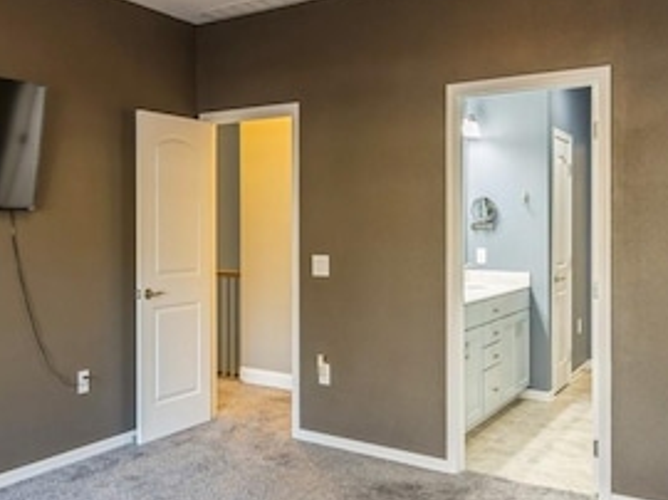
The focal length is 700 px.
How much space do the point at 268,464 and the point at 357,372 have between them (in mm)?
750

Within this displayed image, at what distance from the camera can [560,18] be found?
11.9 feet

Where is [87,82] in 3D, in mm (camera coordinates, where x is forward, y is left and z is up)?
(3924, 1449, 975)

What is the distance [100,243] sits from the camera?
403 centimetres

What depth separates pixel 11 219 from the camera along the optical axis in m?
3.48

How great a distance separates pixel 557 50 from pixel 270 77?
1710 millimetres

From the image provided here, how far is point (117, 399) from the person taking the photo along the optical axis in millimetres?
4147

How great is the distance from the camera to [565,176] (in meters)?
6.07

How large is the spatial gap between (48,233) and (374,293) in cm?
189

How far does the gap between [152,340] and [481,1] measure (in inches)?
106

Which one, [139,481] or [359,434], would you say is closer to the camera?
[139,481]

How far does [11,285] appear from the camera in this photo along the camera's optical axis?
3487mm

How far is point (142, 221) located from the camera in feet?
13.7

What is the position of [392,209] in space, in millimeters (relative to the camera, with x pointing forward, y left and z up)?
(4108, -300, 234)

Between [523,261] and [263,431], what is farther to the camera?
[523,261]

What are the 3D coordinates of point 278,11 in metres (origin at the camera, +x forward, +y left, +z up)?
(4.42, 0.38, 1.51)

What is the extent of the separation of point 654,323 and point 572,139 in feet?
10.6

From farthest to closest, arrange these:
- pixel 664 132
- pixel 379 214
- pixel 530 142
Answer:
1. pixel 530 142
2. pixel 379 214
3. pixel 664 132

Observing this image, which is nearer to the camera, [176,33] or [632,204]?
[632,204]

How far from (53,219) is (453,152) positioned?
2.23 metres

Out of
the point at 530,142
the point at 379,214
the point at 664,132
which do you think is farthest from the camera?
the point at 530,142

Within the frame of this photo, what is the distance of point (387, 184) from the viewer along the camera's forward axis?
4.12 m

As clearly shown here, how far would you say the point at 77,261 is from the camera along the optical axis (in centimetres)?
388
